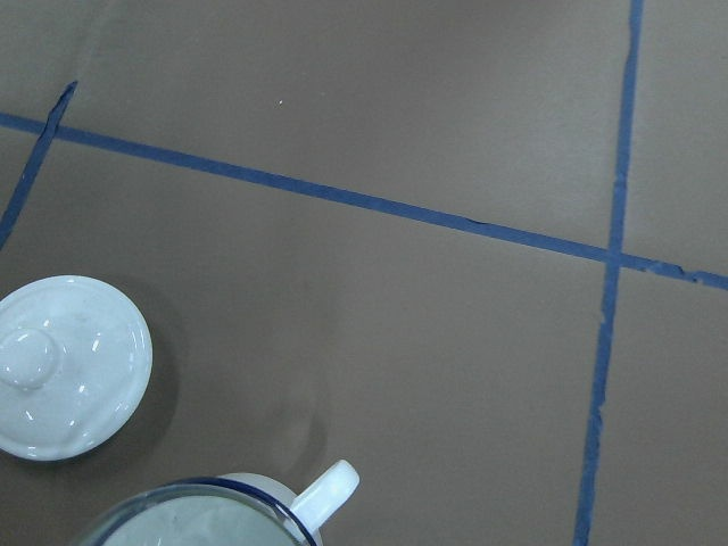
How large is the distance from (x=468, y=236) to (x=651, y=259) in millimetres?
127

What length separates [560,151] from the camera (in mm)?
382

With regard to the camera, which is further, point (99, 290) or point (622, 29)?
point (622, 29)

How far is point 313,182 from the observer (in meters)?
0.366

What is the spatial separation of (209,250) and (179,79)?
0.134 m

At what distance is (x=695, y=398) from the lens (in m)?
0.339

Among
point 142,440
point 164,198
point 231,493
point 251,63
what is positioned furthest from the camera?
point 251,63

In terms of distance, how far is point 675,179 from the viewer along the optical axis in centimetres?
38.2

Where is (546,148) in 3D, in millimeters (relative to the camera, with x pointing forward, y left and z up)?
(383, -131, 92)

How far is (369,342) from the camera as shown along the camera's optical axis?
0.338 metres

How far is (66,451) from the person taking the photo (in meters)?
0.304

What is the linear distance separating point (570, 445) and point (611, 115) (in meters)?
0.240

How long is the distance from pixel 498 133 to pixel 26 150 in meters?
0.331

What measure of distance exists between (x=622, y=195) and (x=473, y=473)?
22.0 centimetres

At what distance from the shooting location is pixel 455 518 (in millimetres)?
314

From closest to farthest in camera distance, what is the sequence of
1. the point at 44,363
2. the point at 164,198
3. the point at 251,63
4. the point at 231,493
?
the point at 231,493
the point at 44,363
the point at 164,198
the point at 251,63

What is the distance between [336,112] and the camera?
1.253 ft

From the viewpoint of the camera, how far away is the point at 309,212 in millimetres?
360

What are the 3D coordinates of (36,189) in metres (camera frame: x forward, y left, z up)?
(0.356, 0.221, 0.059)

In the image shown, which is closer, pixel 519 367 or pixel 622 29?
pixel 519 367

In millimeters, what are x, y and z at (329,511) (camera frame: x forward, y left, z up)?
(241, 16, -107)

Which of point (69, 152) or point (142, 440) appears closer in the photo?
point (142, 440)

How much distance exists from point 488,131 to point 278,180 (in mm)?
156
